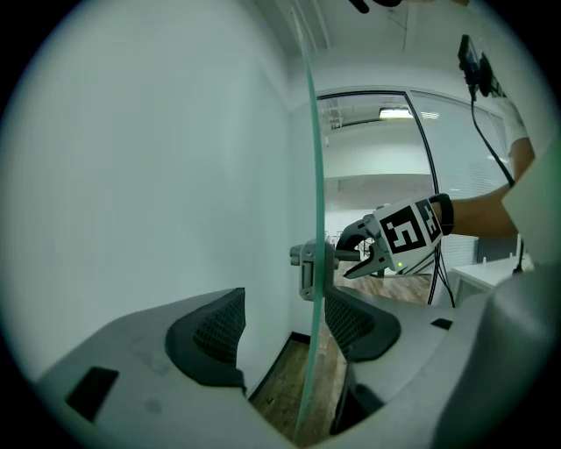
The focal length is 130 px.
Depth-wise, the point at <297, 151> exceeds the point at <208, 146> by 67.4cm.
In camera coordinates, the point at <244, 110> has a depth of 51.7cm.
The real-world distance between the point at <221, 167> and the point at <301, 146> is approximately 84.9cm.
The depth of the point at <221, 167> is 43.0cm.
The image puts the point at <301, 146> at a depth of 103.5cm.
